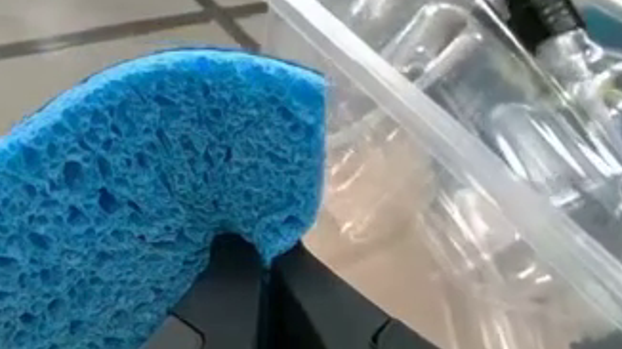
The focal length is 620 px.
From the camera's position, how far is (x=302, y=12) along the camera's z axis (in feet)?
0.77

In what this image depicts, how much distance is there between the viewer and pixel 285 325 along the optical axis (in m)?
0.09

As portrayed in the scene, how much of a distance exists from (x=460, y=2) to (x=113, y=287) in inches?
8.74

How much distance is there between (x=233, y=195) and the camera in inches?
3.91

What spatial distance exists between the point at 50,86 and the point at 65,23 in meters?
0.33

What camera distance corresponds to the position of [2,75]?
1570 mm

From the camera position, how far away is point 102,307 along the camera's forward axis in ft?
0.33

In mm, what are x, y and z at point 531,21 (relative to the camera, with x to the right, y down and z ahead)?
(100, -71, 302)

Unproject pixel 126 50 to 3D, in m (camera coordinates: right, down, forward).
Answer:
(-0.559, -0.377, 1.809)

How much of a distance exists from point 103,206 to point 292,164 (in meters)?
0.03

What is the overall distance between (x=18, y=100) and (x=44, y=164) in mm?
1609

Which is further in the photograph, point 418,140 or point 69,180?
point 418,140

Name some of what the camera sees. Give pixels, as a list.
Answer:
- clear bin [512, 195]

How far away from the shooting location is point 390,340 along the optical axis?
0.07 m

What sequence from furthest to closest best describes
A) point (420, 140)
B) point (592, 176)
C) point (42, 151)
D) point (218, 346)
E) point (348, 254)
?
point (348, 254)
point (592, 176)
point (420, 140)
point (42, 151)
point (218, 346)

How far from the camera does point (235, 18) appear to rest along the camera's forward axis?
212.2 centimetres

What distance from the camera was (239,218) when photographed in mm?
100

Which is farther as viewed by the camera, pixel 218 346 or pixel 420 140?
pixel 420 140
